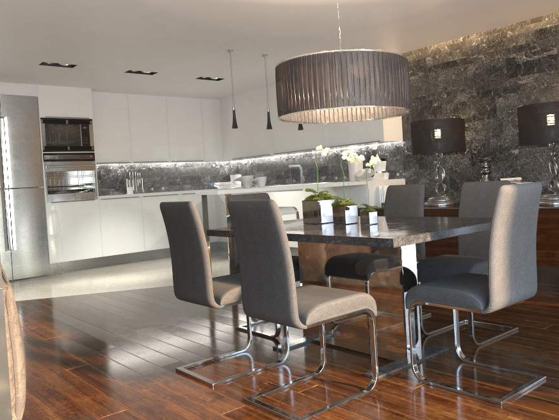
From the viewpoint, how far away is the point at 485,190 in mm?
3631

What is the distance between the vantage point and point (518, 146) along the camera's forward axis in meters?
5.67

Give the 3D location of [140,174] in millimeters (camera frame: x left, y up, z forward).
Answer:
(2120, 546, 8907)

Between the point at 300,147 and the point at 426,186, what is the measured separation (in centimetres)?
205

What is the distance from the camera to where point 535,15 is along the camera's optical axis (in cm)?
514

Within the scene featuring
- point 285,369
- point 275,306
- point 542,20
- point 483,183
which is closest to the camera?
point 275,306

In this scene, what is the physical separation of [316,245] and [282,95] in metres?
0.96

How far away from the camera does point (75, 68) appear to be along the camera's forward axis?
676 cm

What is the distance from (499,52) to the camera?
5.77 m

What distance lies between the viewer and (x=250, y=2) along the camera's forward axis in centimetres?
456

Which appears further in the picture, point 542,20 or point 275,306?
point 542,20

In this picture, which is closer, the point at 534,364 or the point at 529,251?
the point at 529,251

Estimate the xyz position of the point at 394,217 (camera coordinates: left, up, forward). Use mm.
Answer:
(-760, -51, 3664)

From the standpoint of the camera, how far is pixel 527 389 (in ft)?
8.38

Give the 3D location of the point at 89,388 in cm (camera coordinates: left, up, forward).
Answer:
(101, -95, 315)

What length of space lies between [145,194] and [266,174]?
6.28 ft

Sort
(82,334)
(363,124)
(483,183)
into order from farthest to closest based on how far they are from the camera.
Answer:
(363,124) > (82,334) > (483,183)

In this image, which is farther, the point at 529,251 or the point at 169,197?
the point at 169,197

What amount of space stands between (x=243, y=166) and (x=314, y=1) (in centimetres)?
537

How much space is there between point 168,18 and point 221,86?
345cm

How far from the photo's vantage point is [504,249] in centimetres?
243

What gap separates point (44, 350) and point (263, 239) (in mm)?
2281

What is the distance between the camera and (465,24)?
17.7 feet
